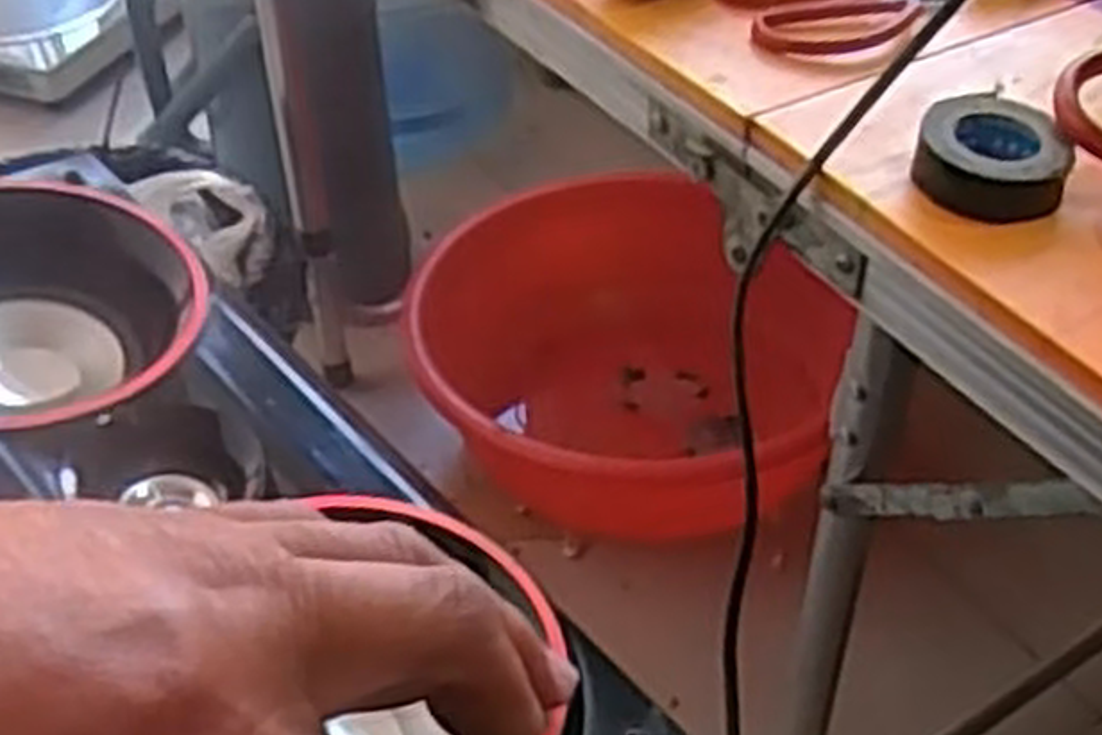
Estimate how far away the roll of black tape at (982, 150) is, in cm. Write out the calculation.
Edges: (913, 157), (1075, 157)
Real size ≈ 5.6 cm
Apparent size = 1075 - 913 = 162 px
Focal length ≈ 1420 px
Depth = focal length × real size / apparent size = 1420 × 5.6 / 162 = 49.1 cm
